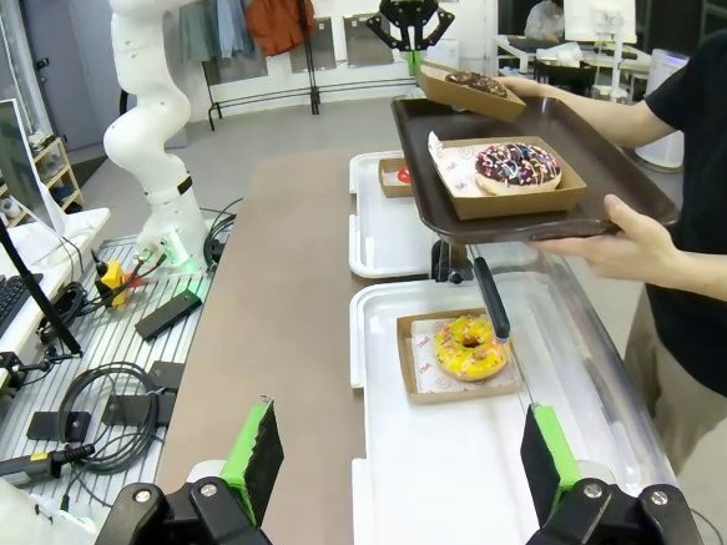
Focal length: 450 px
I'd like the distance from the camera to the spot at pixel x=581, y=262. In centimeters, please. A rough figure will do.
203 cm or so.
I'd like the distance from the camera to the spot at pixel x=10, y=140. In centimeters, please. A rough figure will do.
81 cm or so.
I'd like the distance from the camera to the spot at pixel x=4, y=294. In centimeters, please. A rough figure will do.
92 cm or so.
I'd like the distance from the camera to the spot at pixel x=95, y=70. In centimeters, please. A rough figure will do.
371 cm or so.
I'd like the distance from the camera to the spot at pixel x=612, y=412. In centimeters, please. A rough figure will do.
45 cm or so.
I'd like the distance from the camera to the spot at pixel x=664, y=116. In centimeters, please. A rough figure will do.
59 cm or so.
